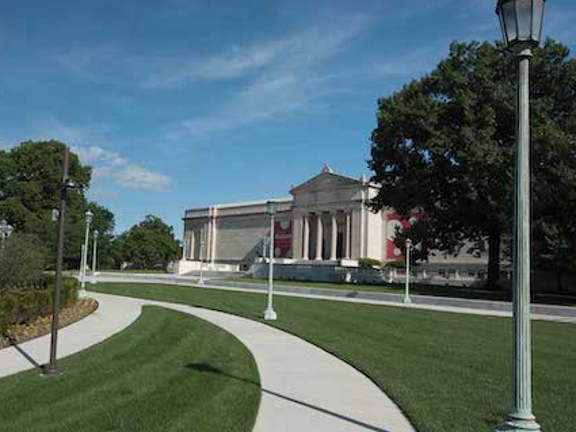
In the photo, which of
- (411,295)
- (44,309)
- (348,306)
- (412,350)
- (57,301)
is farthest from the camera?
(411,295)

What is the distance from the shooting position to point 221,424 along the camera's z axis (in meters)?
6.70

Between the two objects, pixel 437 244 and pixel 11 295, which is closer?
pixel 11 295

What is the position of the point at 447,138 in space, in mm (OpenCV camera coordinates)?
(10137, -4939, 37974)

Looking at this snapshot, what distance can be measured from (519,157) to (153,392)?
5.82 meters

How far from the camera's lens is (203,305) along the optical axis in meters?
24.3

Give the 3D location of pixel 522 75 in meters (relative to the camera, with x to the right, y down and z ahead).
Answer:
(2.40, -1.46, 6.23)

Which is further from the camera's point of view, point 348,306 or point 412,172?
point 412,172

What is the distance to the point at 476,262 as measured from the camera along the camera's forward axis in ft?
215

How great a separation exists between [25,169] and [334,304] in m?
46.9

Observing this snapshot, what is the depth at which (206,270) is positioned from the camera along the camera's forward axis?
7830cm

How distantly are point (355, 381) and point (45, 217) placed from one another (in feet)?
191

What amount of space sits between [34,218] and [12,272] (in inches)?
1533

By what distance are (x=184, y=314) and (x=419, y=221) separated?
2621 centimetres

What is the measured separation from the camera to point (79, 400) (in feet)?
25.2

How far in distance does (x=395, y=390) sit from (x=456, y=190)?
32.8 meters

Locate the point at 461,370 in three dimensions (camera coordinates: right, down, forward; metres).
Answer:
(3.19, 2.89, 10.94)

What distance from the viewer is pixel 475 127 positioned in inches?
1452

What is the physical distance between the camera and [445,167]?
130 feet

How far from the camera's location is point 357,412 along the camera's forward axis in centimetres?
759

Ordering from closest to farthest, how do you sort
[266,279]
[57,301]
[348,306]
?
1. [57,301]
2. [348,306]
3. [266,279]

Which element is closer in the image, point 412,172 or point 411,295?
point 411,295

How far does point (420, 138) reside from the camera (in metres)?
41.1
